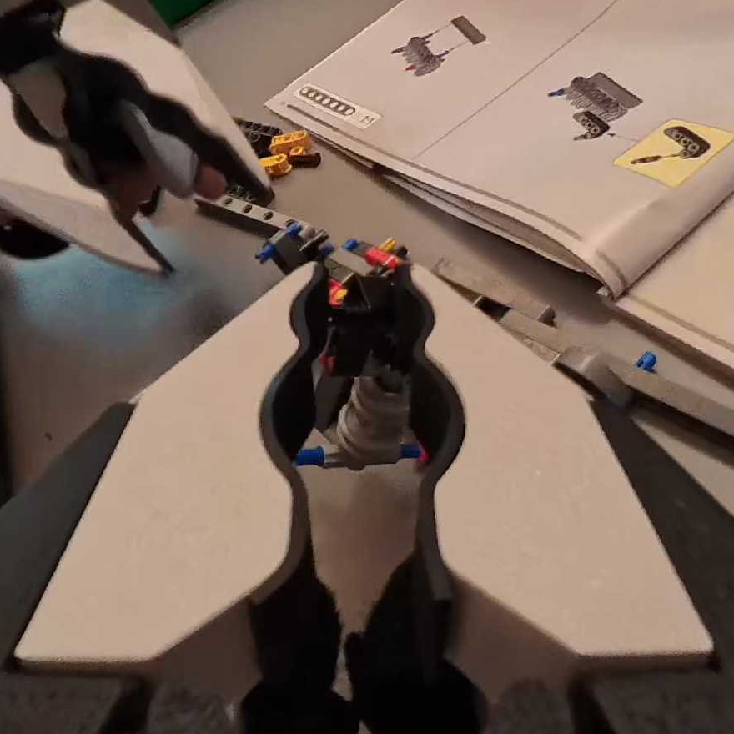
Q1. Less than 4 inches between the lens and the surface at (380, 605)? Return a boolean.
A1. false

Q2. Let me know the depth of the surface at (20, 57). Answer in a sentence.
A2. The z-distance from the camera to the surface at (20, 57) is 9.4 inches.

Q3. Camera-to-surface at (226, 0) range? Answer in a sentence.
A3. The distance between the lens and the surface at (226, 0) is 20.1 inches.

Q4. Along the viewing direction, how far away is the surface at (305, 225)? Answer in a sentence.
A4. Relative to the camera, the surface at (305, 225) sits at a depth of 12.3 inches.

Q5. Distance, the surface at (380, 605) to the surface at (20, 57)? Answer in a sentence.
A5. A straight line from the surface at (380, 605) to the surface at (20, 57) would be 8.9 inches long.

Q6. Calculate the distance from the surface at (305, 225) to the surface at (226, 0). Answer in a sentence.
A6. From the surface at (305, 225) to the surface at (226, 0) it is 12.1 inches.

